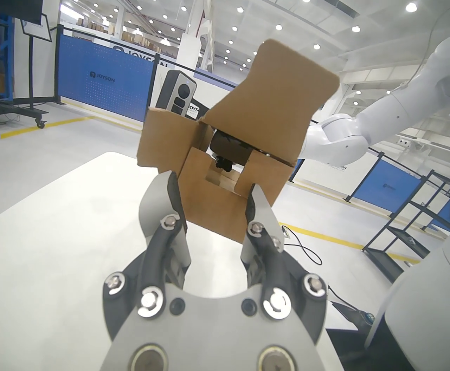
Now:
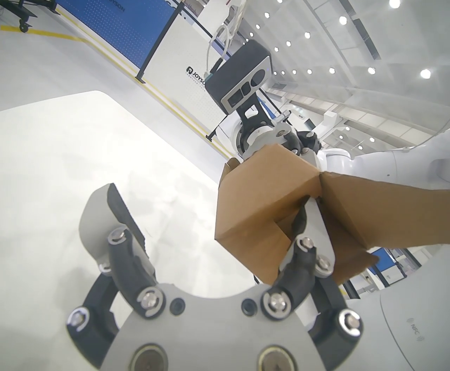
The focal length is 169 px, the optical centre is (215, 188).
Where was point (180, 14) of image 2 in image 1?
[159, 64]
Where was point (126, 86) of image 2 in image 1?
[137, 141]
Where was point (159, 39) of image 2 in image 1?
[150, 91]
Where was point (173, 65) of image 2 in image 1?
hidden
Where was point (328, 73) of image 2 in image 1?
[314, 50]
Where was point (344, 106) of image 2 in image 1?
[344, 73]
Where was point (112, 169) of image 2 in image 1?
[129, 211]
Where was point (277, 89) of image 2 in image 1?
hidden
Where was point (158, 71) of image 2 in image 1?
hidden
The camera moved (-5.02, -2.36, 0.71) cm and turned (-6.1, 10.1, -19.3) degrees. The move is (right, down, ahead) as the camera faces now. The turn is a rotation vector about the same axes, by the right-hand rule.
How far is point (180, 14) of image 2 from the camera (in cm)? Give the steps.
In image 1: (159, 64)
Lens distortion: too large to triangulate
Estimated depth ≈ 212.1 cm
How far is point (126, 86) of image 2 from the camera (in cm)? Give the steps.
In image 1: (137, 141)
Lens distortion: small
With the camera's turn undone = (137, 141) rotated by (6.1, -10.1, 19.3) degrees = (120, 83)
Disparity in x = 120 - 126 = -6 px, too small to triangulate
Estimated depth ≈ 212.2 cm
